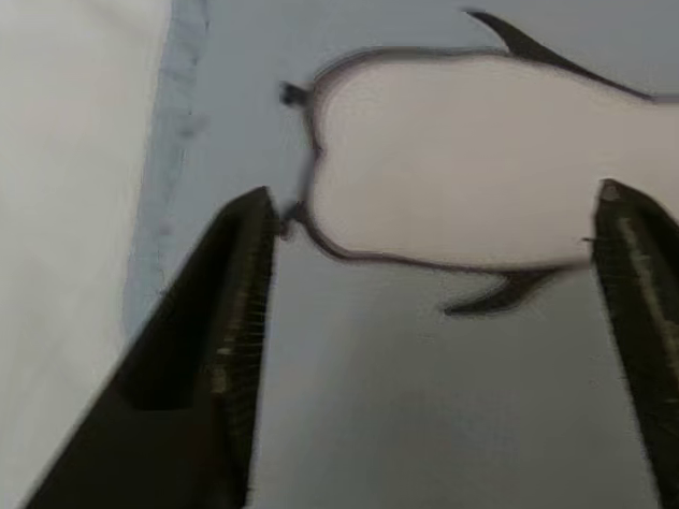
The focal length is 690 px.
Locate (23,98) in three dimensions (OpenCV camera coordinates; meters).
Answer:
(-0.143, -0.071, 0.321)

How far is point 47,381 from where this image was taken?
0.272 metres

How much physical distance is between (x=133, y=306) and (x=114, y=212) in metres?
0.046

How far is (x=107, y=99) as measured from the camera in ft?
1.062

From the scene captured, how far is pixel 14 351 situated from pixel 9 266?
0.036 metres

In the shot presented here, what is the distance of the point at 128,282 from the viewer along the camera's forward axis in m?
0.289

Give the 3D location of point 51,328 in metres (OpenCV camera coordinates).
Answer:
(-0.113, 0.029, 0.280)

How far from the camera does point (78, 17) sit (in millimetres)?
341

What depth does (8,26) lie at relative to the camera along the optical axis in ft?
1.102

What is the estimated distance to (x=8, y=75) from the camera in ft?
1.066

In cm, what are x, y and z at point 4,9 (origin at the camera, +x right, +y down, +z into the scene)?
(-16.2, -11.9, 34.0)

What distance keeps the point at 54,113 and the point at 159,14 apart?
0.073 m

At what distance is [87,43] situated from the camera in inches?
13.19

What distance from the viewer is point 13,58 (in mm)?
329

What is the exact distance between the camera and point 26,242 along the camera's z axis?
0.294 meters
